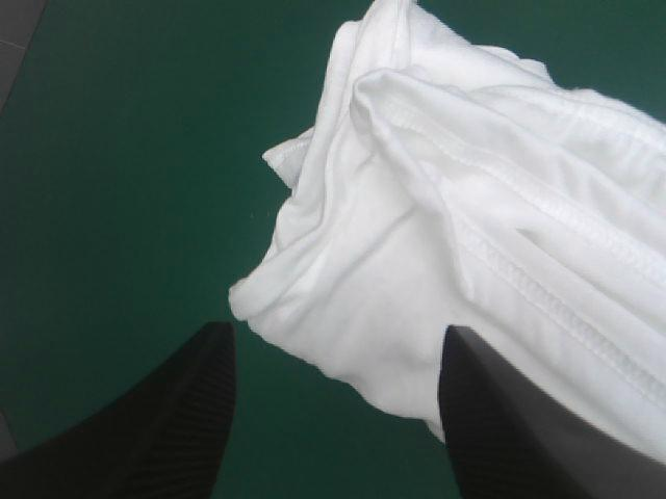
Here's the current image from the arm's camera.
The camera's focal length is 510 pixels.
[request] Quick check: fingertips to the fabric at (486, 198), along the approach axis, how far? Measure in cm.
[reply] 10.0 cm.
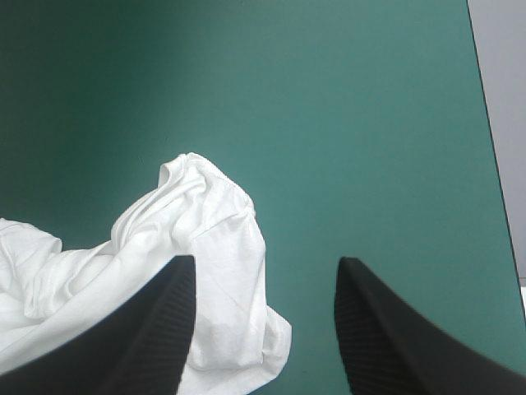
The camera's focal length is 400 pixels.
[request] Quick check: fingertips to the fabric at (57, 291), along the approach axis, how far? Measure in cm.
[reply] 21.6 cm.
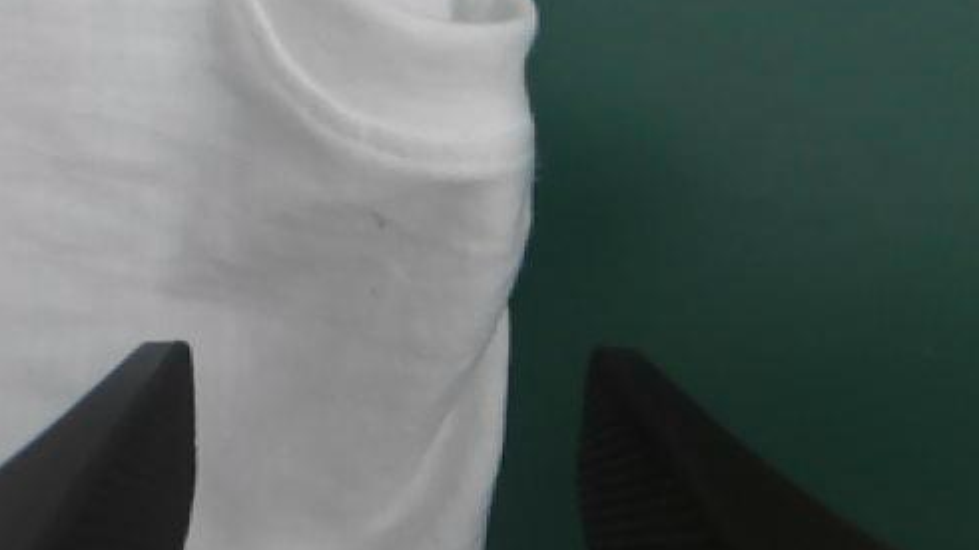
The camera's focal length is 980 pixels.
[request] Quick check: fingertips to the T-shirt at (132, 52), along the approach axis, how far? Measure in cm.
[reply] 8.2 cm.
